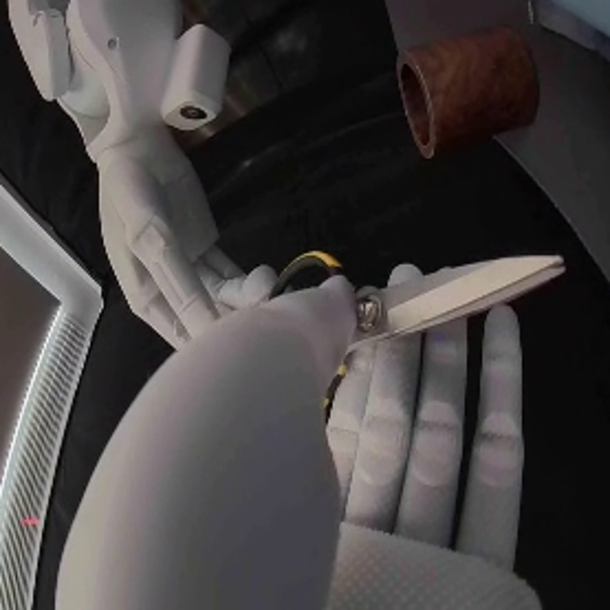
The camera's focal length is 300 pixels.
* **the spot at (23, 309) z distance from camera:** 1005 millimetres
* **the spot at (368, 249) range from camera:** 762 millimetres
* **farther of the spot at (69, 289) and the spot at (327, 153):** the spot at (69, 289)
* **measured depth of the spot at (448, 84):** 214 millimetres
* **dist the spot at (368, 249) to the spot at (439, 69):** 553 millimetres
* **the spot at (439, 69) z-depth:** 213 millimetres
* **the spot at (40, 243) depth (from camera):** 1121 millimetres
